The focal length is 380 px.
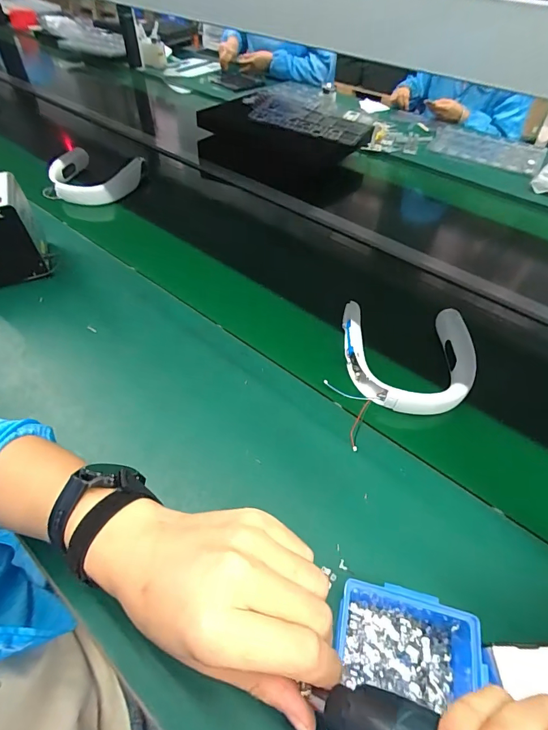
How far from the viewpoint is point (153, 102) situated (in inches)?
65.91

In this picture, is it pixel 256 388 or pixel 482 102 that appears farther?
pixel 482 102

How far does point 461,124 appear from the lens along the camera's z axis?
4.541 ft

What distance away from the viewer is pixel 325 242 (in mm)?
1585

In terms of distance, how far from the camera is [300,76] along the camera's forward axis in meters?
1.54

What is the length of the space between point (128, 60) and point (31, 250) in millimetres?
1581

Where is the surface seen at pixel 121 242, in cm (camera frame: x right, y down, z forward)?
(-37.9, -30.5, 94.0)

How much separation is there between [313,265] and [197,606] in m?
1.65

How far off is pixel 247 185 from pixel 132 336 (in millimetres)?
621

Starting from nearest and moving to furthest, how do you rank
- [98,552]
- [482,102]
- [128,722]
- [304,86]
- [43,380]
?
[98,552]
[128,722]
[43,380]
[482,102]
[304,86]

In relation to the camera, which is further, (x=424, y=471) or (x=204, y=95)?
(x=204, y=95)

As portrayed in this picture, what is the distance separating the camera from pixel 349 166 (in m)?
1.19

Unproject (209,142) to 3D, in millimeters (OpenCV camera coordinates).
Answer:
(-198, -681, 1157)

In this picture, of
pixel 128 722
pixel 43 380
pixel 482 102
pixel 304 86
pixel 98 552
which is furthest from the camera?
pixel 304 86

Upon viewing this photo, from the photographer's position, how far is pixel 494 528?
435 millimetres

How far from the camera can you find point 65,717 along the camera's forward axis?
0.34 metres

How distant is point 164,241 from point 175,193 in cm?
103.5

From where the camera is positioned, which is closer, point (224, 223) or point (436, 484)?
point (436, 484)

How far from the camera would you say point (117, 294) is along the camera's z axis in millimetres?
706

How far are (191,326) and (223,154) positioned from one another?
79.7 cm

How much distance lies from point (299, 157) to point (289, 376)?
840mm

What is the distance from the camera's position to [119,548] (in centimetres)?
24.5

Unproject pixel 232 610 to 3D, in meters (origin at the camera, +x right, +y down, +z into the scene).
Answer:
(-0.020, 0.122, 0.188)
